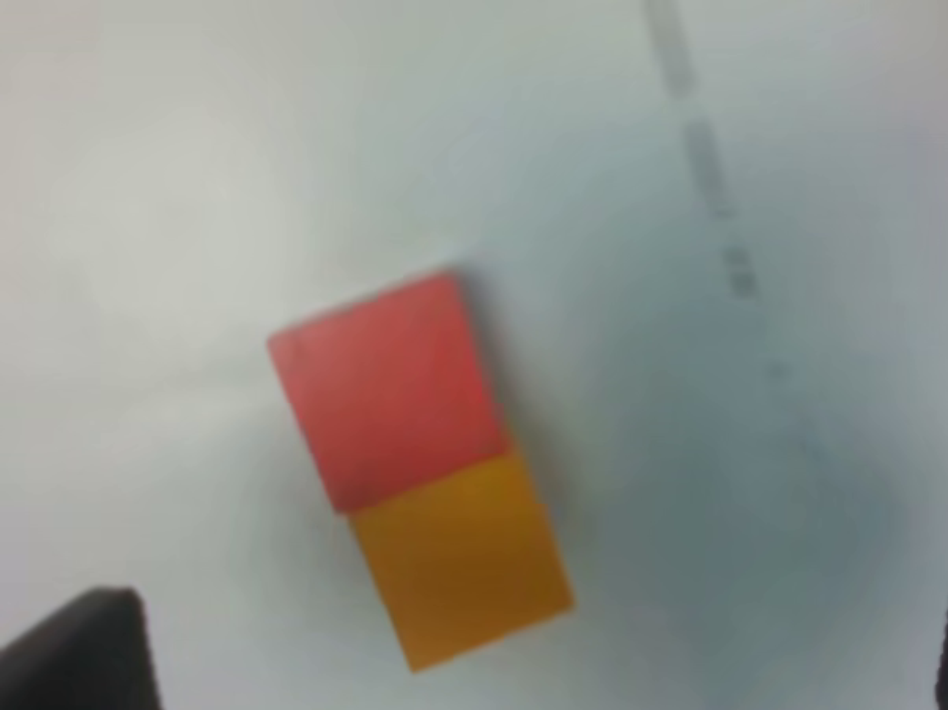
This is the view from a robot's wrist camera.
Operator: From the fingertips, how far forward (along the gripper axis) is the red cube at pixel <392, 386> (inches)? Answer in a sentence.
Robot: Measured along the approach axis, the fingertips are short of the red cube at pixel <392, 386> by 3.2 inches.
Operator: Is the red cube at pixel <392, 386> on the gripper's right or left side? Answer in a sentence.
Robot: The red cube at pixel <392, 386> lies to the gripper's left.
